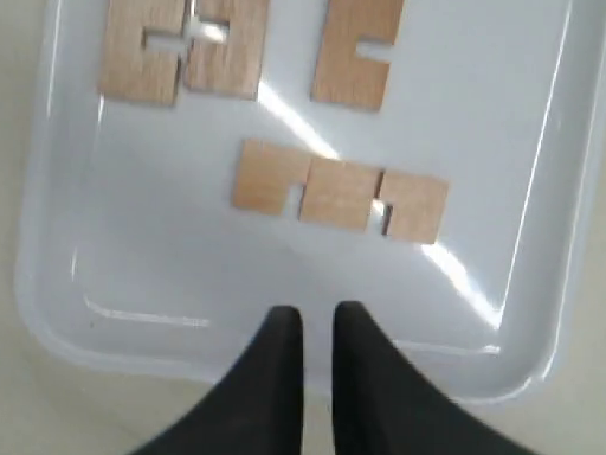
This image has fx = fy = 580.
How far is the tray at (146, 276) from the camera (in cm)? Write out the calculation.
True size ≈ 20.3 cm
Edges: (33, 132), (595, 180)
Size in the image = √((595 − 33)² + (180 − 132)²) = 564 px
Distance = focal length × true size / size in the image = 580 × 20.3 / 564 = 20.9 cm
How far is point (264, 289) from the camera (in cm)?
21.4
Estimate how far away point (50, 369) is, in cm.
21.1
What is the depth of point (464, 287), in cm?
22.1
